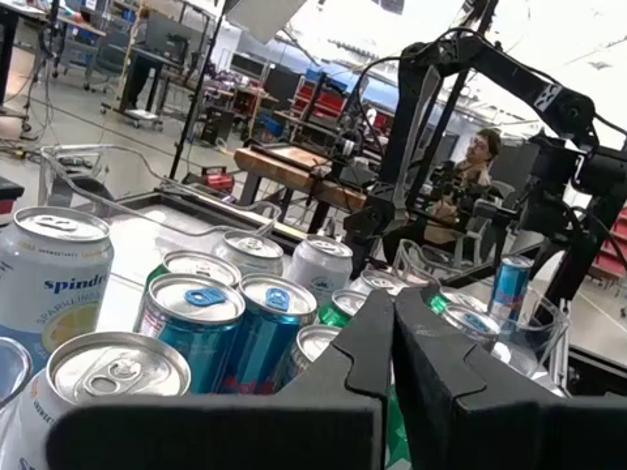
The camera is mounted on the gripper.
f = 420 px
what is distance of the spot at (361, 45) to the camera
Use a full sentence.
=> Along the camera's viewing axis, the spot at (361, 45) is 173.1 inches out.
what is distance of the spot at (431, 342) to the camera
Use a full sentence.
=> Along the camera's viewing axis, the spot at (431, 342) is 2.9 inches out.
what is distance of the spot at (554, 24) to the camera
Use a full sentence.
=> Along the camera's viewing axis, the spot at (554, 24) is 145.2 inches out.
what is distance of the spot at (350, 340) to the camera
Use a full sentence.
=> Along the camera's viewing axis, the spot at (350, 340) is 3.0 inches out.
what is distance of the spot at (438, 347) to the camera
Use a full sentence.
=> Along the camera's viewing axis, the spot at (438, 347) is 2.8 inches out.
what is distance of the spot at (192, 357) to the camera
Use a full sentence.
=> Along the camera's viewing axis, the spot at (192, 357) is 9.2 inches out.
